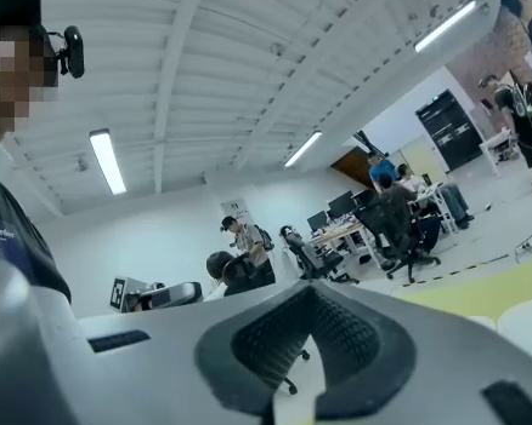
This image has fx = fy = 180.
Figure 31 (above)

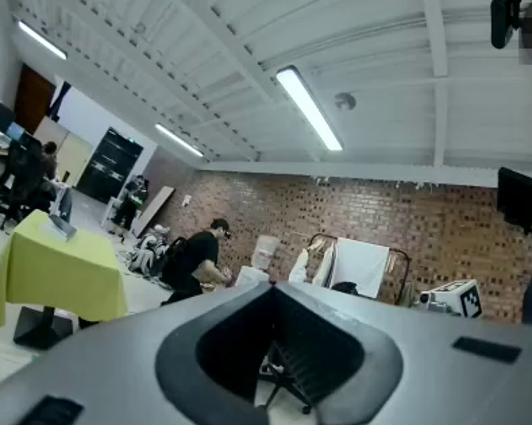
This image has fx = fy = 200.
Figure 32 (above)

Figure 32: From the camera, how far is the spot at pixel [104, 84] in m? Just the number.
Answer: 2.95
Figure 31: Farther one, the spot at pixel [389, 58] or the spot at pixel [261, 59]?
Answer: spot at pixel [389, 58]
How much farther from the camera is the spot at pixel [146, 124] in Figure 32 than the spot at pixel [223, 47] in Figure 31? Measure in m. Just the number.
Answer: 2.72
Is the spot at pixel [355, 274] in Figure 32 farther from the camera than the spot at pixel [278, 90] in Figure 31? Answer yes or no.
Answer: No
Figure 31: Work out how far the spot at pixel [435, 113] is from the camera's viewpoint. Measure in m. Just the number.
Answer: 4.82
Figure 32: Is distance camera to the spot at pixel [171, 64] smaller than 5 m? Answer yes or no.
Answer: Yes
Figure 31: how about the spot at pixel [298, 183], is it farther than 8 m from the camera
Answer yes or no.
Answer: No
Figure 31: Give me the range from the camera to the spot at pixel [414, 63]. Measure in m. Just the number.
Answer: 1.99
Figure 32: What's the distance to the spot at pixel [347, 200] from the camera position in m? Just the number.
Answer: 2.64
